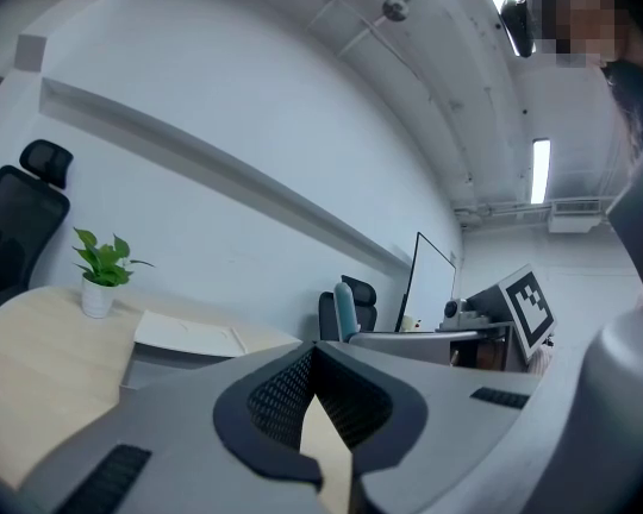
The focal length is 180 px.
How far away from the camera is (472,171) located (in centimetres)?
225.9

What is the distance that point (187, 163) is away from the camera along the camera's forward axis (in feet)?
2.419

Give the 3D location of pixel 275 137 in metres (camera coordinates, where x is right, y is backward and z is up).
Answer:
(-0.258, -0.886, 0.683)

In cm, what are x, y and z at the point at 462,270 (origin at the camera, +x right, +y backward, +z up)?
(303.6, -332.9, -31.6)

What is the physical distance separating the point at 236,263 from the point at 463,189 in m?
3.536

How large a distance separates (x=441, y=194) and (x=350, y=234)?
224.8cm

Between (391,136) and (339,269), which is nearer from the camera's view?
(339,269)

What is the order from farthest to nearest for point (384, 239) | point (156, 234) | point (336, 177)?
point (384, 239)
point (336, 177)
point (156, 234)

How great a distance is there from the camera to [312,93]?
1.034 m

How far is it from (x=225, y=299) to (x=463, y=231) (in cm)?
470.2

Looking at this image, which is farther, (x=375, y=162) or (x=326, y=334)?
(x=375, y=162)

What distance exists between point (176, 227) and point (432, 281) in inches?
84.09

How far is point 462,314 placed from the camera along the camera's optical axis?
142 millimetres

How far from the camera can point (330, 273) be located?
133.9 centimetres

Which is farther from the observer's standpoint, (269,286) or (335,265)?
(335,265)

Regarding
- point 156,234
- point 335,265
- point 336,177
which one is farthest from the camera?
point 335,265

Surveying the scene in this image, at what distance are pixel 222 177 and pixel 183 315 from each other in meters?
0.726

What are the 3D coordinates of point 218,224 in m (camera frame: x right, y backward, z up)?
(-0.550, -0.868, 0.173)

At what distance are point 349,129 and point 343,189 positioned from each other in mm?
577

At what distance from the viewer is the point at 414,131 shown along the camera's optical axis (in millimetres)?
1903

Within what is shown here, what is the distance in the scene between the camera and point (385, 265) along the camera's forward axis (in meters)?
1.761

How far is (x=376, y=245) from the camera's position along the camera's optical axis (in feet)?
4.844

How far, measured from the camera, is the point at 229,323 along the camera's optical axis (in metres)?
0.742
